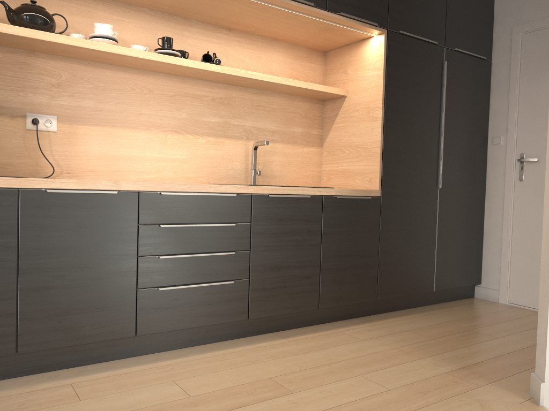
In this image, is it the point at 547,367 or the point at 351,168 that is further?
the point at 351,168

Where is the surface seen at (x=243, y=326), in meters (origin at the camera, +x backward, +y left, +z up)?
(-2.65, 0.17, -0.67)

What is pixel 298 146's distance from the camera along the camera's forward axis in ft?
11.4

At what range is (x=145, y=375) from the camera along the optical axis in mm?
2078

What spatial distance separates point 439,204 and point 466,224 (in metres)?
0.38

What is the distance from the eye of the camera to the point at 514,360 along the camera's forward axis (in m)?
2.41

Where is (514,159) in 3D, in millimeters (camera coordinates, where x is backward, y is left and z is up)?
(-3631, -1832, 354)

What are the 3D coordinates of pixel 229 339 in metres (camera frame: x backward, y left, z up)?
(-2.60, 0.25, -0.73)

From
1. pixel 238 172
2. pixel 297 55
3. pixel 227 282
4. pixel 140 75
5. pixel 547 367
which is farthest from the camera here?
pixel 297 55

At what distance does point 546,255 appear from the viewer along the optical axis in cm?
193

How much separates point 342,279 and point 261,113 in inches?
49.2

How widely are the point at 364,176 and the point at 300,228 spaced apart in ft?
2.40

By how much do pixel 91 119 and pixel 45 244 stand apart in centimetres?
92

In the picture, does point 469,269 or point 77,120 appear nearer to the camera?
point 77,120

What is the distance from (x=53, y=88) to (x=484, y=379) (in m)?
2.59

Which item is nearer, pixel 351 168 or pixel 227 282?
pixel 227 282

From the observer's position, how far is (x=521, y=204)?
3579 mm

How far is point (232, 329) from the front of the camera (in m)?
2.61

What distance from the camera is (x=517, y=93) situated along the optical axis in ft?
11.9

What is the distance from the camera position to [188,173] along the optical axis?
300cm

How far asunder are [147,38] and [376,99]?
150 cm

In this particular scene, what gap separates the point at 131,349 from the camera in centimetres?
229

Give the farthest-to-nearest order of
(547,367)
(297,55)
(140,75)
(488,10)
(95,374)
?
1. (488,10)
2. (297,55)
3. (140,75)
4. (95,374)
5. (547,367)
